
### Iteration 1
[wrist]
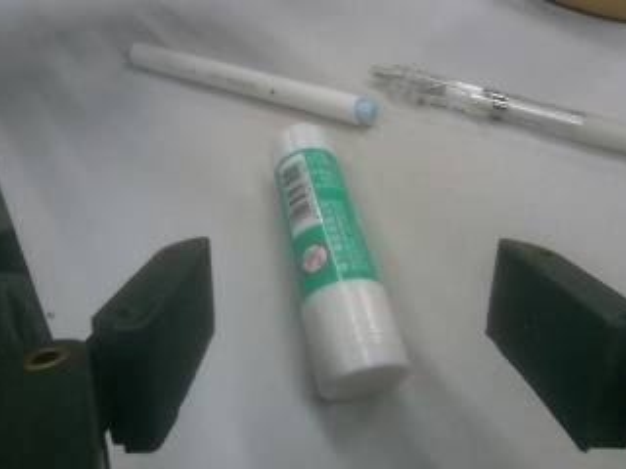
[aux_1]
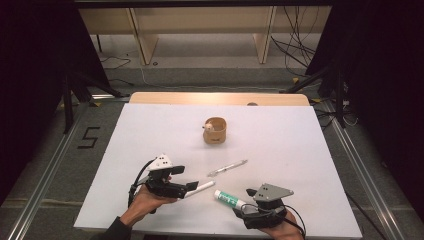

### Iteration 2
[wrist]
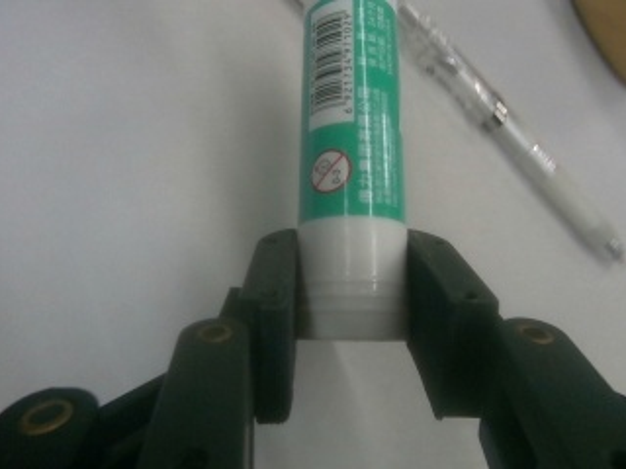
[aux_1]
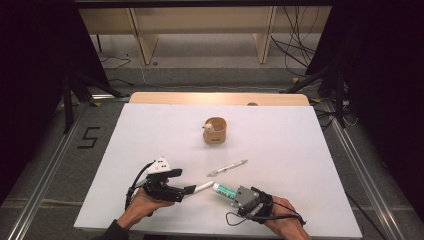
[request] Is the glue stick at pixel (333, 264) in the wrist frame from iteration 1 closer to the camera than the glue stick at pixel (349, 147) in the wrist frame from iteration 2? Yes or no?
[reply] No.
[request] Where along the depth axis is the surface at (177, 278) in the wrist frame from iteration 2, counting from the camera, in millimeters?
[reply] 122
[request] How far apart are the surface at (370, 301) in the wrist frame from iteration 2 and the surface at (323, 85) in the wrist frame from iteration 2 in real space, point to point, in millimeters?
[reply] 44
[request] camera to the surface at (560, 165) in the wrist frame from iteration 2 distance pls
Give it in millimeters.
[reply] 197
